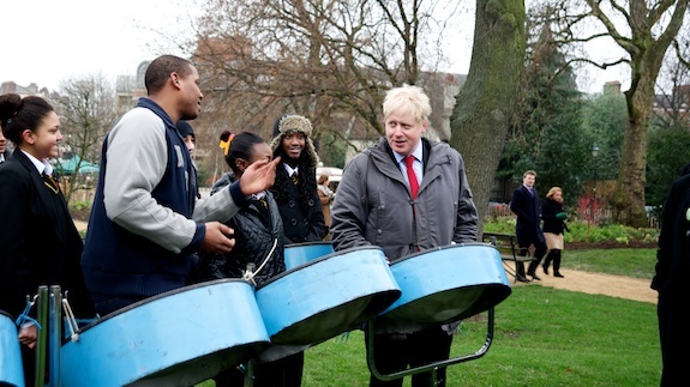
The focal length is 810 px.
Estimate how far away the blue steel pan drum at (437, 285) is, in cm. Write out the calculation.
Edge pixels: (379, 314), (510, 281)
Physical span ≈ 39.1 cm
Apparent span = √((510 - 379)² + (314 - 281)²) = 135 px
Distance = focal length · physical span / apparent span = 810 · 39.1 / 135 = 234.6 cm
